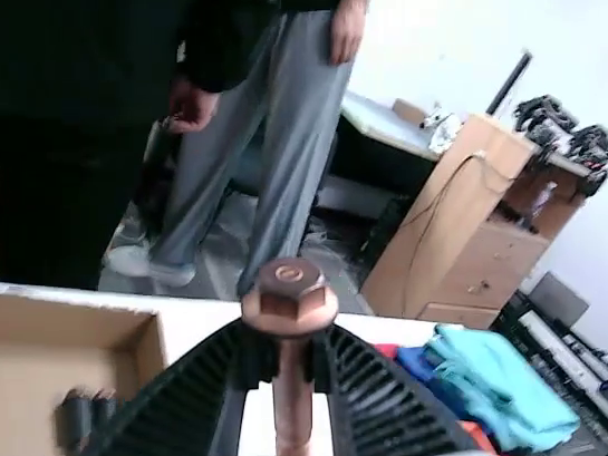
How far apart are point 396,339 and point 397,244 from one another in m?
1.34

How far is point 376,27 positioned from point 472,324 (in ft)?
4.33

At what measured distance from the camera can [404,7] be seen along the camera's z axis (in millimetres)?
2182

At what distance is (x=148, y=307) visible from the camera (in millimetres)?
506

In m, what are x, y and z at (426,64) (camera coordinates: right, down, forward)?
(0.571, -0.763, 2.360)

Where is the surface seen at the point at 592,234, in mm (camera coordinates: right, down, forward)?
(1347, 31, 2337)

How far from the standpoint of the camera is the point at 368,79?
7.579 ft

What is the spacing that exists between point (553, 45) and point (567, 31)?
0.270ft

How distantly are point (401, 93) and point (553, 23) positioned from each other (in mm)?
815

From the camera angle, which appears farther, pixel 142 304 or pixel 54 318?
pixel 142 304

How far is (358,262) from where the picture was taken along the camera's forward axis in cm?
227.6

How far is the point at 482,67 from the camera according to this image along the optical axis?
2453 mm

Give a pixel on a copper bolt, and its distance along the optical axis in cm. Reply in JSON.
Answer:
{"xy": [288, 389], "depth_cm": 12.8}

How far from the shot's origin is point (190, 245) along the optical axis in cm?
156.3

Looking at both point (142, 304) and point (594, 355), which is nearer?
point (142, 304)

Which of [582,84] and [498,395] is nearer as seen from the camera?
[498,395]

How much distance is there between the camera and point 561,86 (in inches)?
99.44

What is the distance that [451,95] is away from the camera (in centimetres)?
247.6
